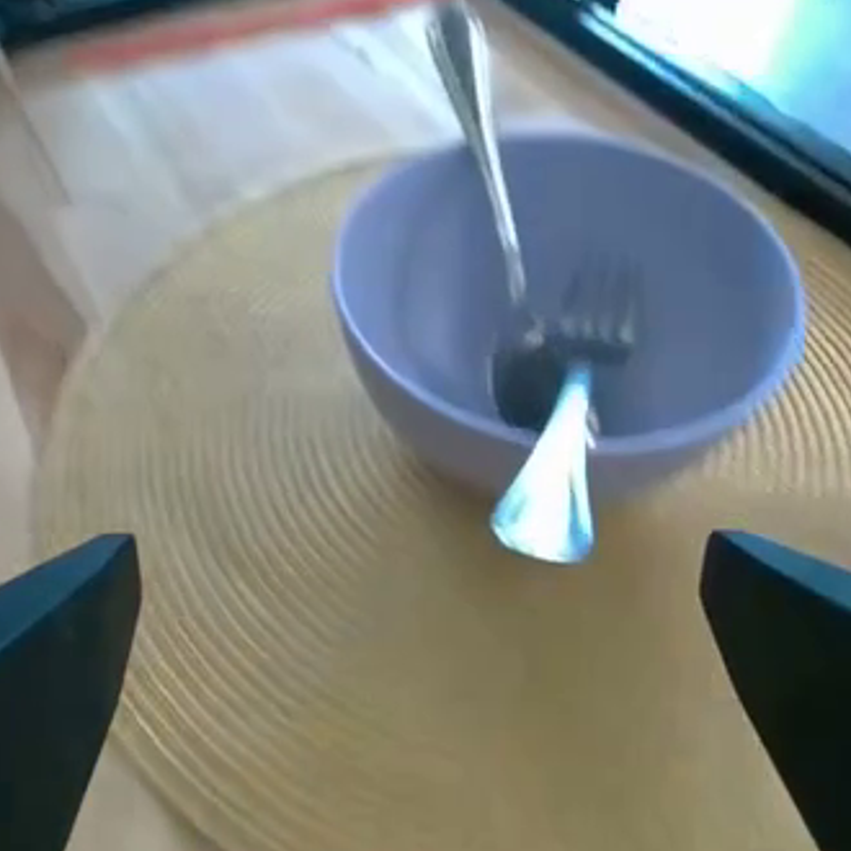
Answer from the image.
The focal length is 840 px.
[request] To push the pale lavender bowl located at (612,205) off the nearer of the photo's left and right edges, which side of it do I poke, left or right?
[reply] left
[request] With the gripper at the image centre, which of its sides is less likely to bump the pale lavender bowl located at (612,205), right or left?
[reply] left
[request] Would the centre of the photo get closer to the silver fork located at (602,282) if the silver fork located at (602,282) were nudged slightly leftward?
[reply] yes
